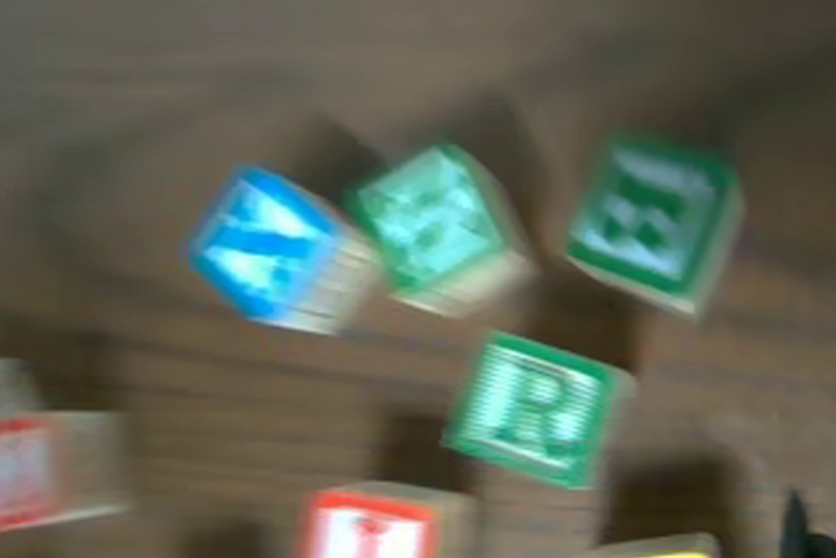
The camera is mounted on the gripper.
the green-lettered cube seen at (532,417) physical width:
0.032 m
